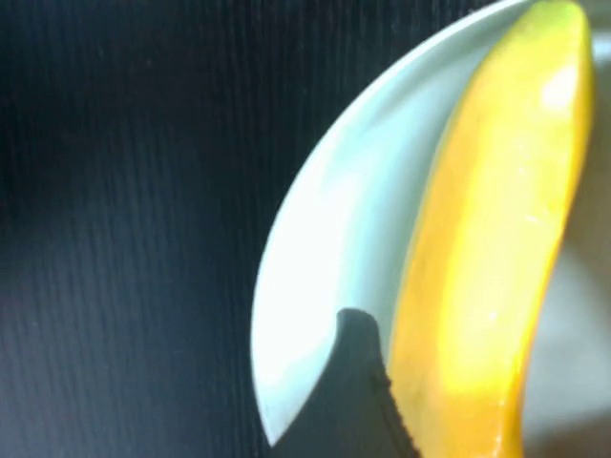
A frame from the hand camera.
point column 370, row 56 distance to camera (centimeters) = 15.2
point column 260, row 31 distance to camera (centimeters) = 15.6
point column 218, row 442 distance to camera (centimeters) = 19.0
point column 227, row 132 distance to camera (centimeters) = 16.4
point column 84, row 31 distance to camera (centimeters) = 16.4
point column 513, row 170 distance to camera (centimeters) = 12.8
